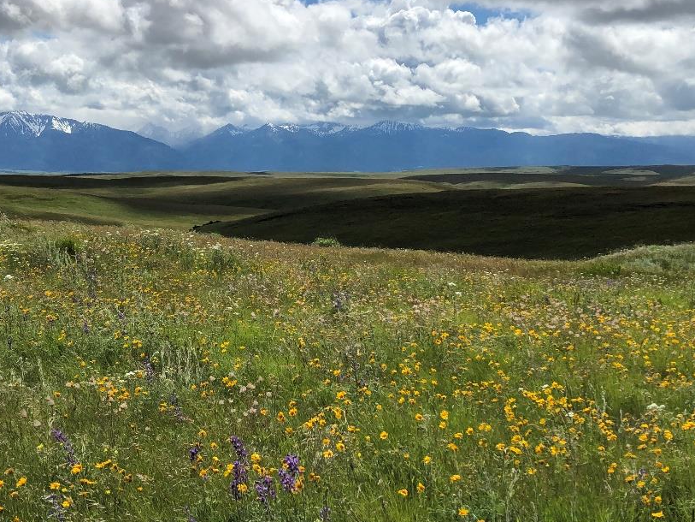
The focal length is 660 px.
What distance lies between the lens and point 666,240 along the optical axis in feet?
211

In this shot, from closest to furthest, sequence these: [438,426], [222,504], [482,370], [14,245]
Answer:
[222,504]
[438,426]
[482,370]
[14,245]

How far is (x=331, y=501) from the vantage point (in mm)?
4384

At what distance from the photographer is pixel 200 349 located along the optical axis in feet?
28.8

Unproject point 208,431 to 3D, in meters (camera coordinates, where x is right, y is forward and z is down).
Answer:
(-1.24, 5.86, 1.52)

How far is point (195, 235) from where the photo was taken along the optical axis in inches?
993

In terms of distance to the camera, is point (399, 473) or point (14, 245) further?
point (14, 245)

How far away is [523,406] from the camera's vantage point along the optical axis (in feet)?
21.8

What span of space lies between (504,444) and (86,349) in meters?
5.69

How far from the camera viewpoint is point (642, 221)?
74857 millimetres

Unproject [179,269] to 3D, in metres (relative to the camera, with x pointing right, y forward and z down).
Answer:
(-4.08, 15.90, 0.21)

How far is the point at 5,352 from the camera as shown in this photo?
26.9 ft

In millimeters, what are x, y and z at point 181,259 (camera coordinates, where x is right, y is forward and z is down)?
(-4308, 17050, -22)

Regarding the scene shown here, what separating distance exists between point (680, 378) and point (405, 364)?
3226mm

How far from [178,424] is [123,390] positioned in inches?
34.1

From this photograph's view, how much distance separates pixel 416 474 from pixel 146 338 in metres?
5.16

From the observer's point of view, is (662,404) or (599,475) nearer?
(599,475)

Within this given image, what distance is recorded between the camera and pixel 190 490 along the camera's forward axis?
4.69 metres

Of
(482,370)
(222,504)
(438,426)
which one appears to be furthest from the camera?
(482,370)

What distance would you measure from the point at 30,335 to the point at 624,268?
72.6 feet

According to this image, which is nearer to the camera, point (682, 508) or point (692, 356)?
point (682, 508)

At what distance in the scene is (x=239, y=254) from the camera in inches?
742

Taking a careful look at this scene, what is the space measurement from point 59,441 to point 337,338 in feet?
14.4
